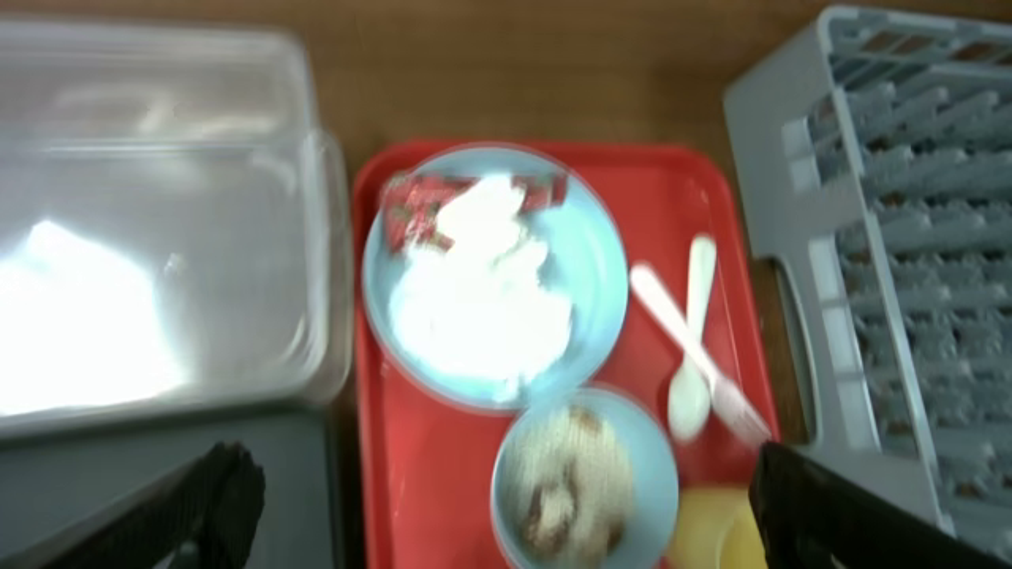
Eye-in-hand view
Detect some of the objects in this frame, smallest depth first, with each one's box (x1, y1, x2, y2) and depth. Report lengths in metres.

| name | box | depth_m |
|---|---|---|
| dark gray bin | [0, 411, 348, 569] | 0.283 |
| yellow cup | [667, 487, 767, 569] | 0.291 |
| light blue bowl | [490, 389, 678, 569] | 0.322 |
| clear plastic container | [0, 21, 353, 438] | 0.329 |
| red tray | [353, 142, 780, 569] | 0.332 |
| red snack wrapper | [381, 174, 568, 251] | 0.341 |
| white plastic spoon | [667, 236, 716, 441] | 0.376 |
| light blue bowl | [362, 145, 628, 409] | 0.388 |
| gray dish rack | [724, 6, 1012, 558] | 0.476 |

